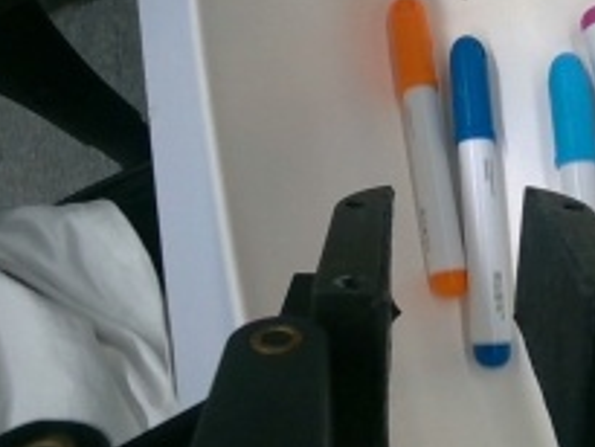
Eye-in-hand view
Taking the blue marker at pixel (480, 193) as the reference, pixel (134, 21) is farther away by 1030 mm.
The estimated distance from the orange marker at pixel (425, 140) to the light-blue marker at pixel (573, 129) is 58 mm.
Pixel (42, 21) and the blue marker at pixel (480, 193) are 347 mm apart.
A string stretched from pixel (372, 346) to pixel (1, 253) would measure 413 mm.
